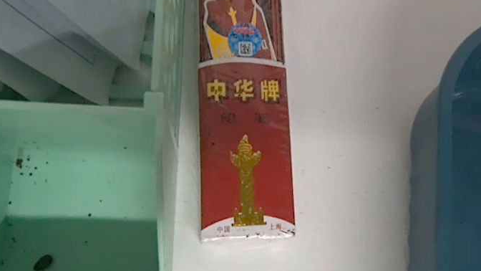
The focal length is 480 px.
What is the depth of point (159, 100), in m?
0.17
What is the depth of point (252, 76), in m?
0.26
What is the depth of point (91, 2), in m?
0.22
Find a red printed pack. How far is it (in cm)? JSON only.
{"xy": [243, 84], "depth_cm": 25.4}
